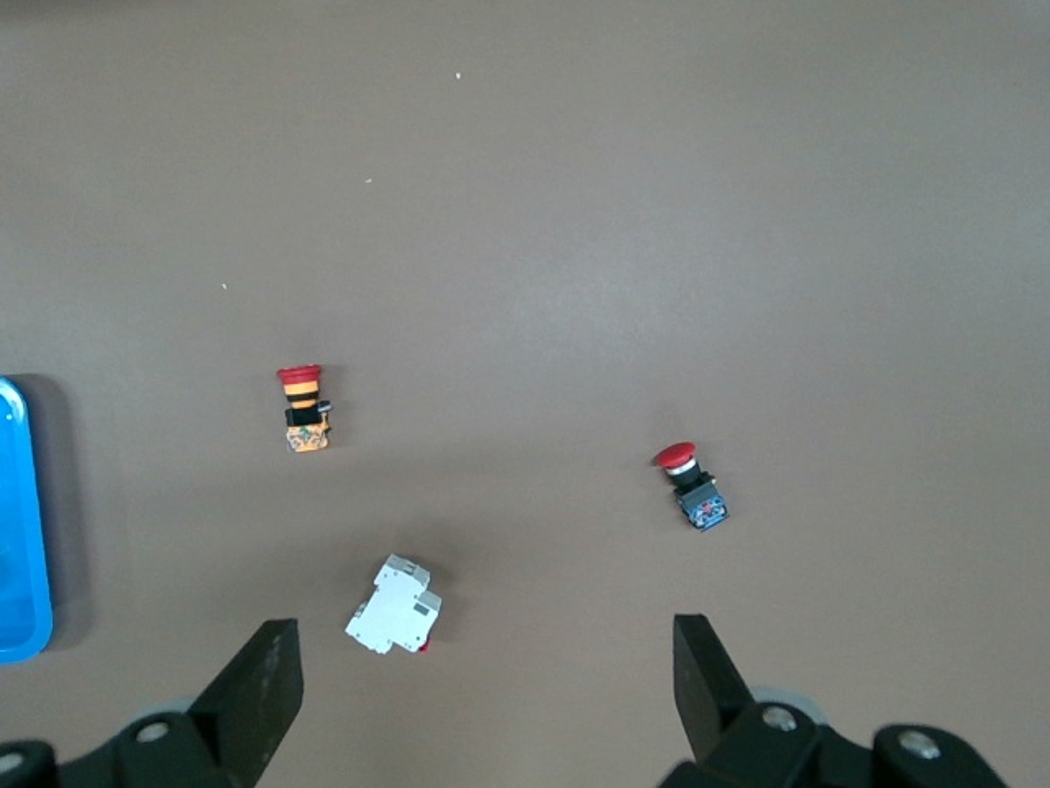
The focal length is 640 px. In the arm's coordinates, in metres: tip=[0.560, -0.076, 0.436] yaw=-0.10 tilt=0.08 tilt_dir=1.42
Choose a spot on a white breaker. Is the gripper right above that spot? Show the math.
White breaker: pixel (399, 614)
Spot straight below the gripper: (511, 442)
Offset right in the image ≈ -0.103 m
Offset up in the image ≈ -0.152 m
Image right, in the arm's axes = (cos(yaw), sin(yaw)) = (cos(-0.10), sin(-0.10)) = (0.995, -0.100)
Image up, in the arm's axes = (-sin(yaw), cos(yaw)) = (0.100, 0.995)
Move = offset right × image right + offset up × image up = -0.103 × (0.995, -0.100) + (-0.152) × (0.100, 0.995) = (-0.118, -0.141) m
Target = tip + move = (0.560, -0.076) + (-0.118, -0.141) = (0.442, -0.217) m
Distance to move = √((-0.118)² + (-0.141)²) = 0.184 m
Lined up (within 0.02 m)? 0.184 ≥ 0.02, so no
